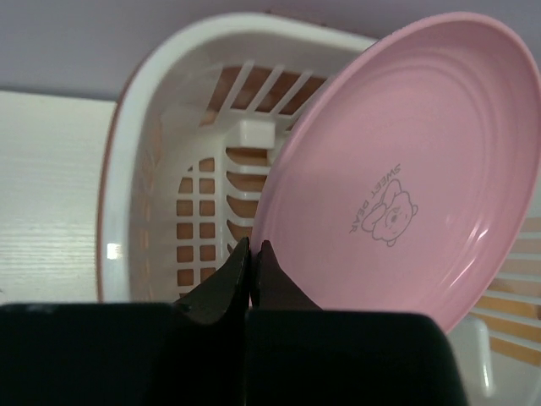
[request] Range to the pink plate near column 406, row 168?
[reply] About 17.7 cm.
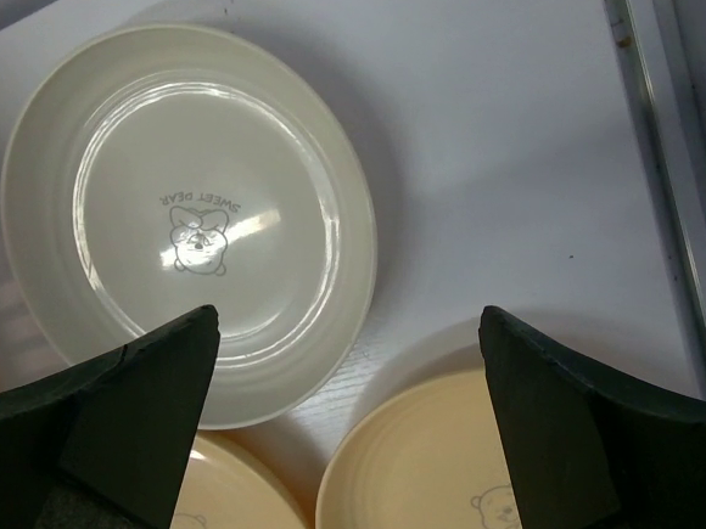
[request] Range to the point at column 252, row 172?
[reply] About 24.1 cm.
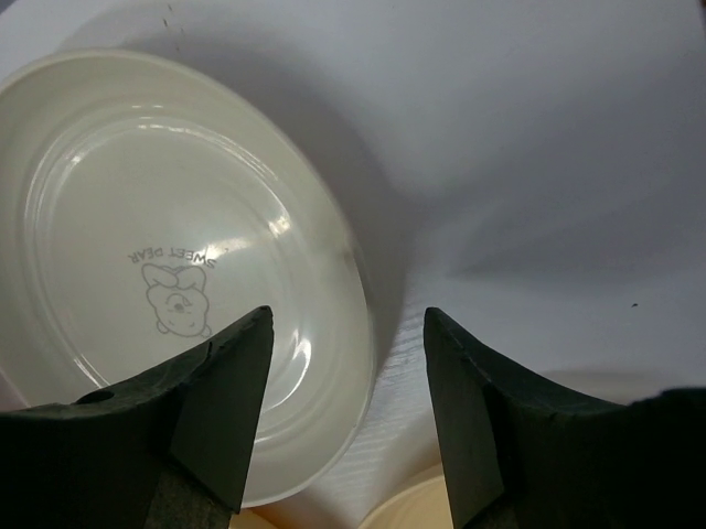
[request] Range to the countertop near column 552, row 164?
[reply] About 14.5 cm.
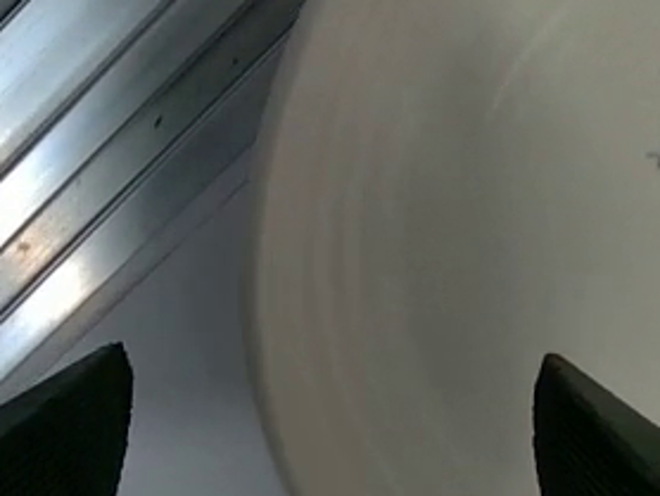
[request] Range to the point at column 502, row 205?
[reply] About 17.4 cm.
